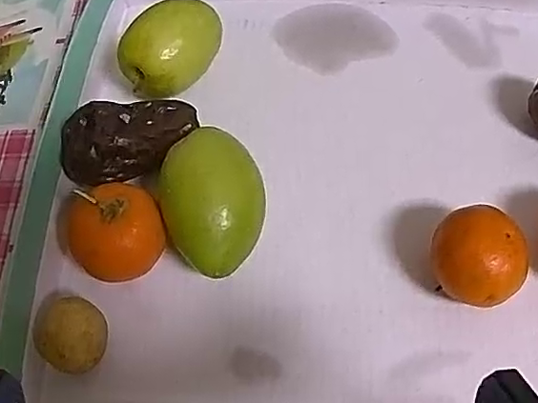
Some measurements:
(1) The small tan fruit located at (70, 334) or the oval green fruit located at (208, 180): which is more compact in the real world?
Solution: the small tan fruit
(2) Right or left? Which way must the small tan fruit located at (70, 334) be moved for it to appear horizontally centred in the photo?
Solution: right
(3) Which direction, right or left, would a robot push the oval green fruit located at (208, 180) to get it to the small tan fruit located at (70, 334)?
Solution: left
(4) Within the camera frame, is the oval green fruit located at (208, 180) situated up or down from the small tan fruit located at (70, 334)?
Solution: up
